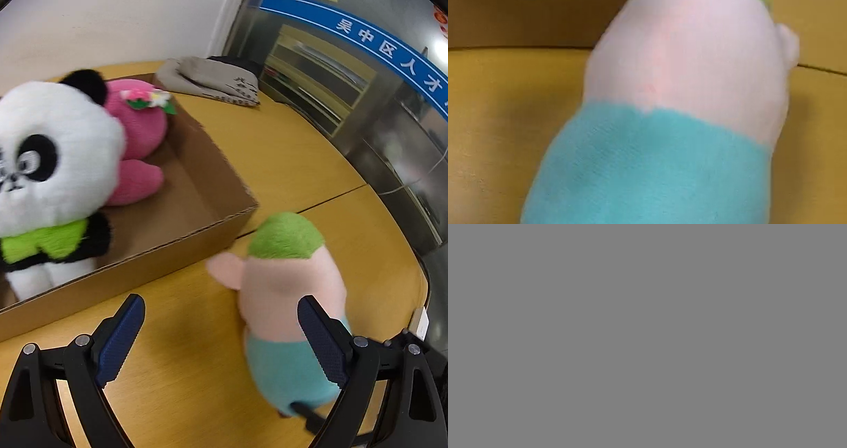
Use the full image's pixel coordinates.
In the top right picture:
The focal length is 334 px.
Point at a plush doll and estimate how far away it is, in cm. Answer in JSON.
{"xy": [661, 151], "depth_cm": 10.7}
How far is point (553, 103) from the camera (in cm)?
22.5
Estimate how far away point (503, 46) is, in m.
0.255
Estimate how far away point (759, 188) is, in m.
0.116
